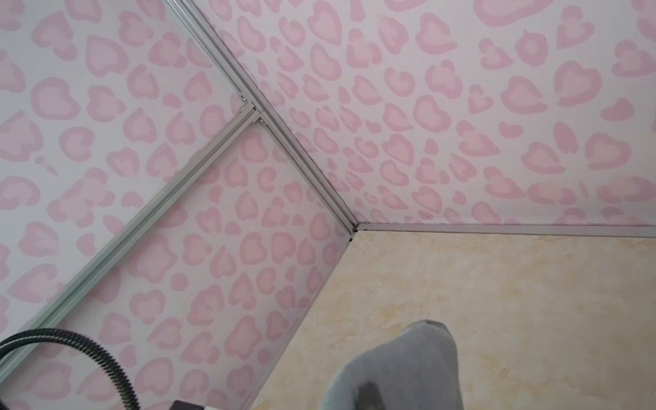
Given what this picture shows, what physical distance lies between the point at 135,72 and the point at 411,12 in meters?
0.55

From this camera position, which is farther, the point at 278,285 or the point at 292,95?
the point at 278,285

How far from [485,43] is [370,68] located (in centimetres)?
21.1

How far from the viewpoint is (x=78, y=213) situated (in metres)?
0.73

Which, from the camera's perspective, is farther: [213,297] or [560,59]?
[213,297]

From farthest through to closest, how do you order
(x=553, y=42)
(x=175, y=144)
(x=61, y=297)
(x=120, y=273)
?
1. (x=175, y=144)
2. (x=120, y=273)
3. (x=61, y=297)
4. (x=553, y=42)

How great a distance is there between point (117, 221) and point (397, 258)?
560mm

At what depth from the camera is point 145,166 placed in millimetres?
791

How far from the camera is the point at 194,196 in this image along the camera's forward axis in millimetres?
850

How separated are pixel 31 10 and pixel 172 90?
246 millimetres

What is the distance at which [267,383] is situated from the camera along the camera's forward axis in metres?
0.84

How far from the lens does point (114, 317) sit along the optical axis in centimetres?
76.2

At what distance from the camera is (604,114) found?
1.614 feet

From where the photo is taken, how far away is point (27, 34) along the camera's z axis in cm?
68.3

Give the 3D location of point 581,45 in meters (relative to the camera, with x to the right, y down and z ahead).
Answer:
(0.312, -0.183, 0.451)

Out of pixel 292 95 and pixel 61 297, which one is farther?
pixel 292 95

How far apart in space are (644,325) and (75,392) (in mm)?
883

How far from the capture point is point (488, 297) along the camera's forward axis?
2.102ft

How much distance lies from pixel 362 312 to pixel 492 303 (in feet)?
0.88

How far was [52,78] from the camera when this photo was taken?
704 mm

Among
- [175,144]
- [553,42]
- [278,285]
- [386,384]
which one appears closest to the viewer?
[386,384]

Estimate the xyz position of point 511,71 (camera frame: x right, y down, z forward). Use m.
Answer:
(0.260, -0.176, 0.528)

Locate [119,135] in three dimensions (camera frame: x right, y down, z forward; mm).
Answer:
(-395, -127, 766)
